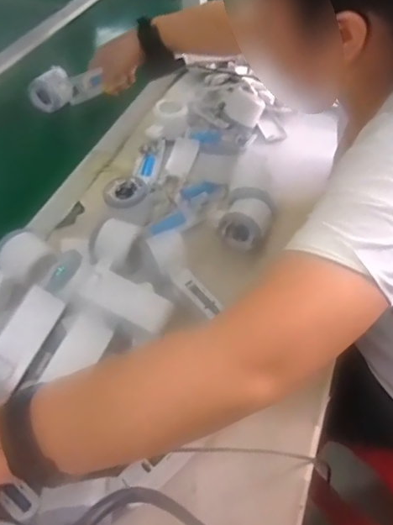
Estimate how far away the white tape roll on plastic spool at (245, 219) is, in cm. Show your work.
Edge pixels: (258, 188), (236, 248)
Physical size ≈ 8.4 cm
Size in pixels = √((258 - 236)² + (248 - 188)²) = 64 px
Focal length ≈ 490 px
Distance = focal length × physical size / size in pixels = 490 × 8.4 / 64 = 64.3 cm
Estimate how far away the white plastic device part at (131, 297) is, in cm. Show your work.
Edge pixels: (87, 277), (168, 320)
Physical size ≈ 9.5 cm
Size in pixels = √((168 - 87)² + (320 - 277)²) = 92 px
Distance = focal length × physical size / size in pixels = 490 × 9.5 / 92 = 50.6 cm
